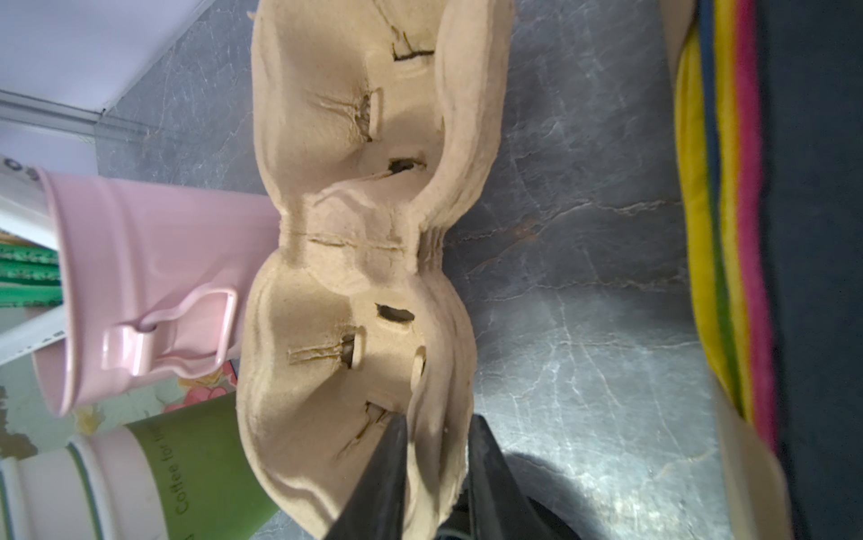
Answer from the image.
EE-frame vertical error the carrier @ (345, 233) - up by 0.046 m
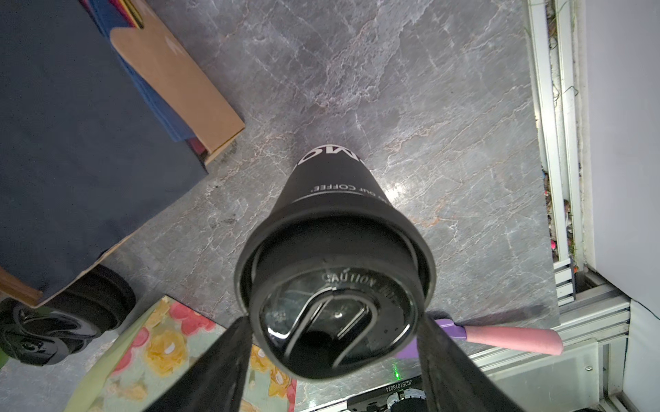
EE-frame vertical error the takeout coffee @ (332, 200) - up by 0.049 m
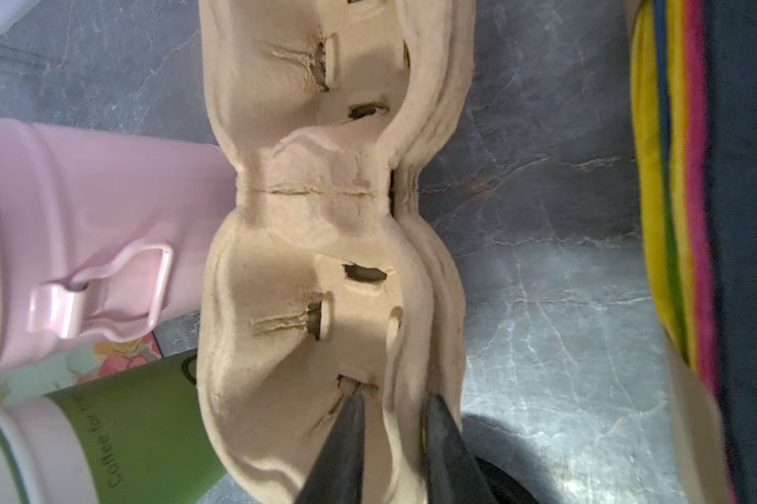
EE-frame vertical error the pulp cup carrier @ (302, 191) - up by 0.045 m
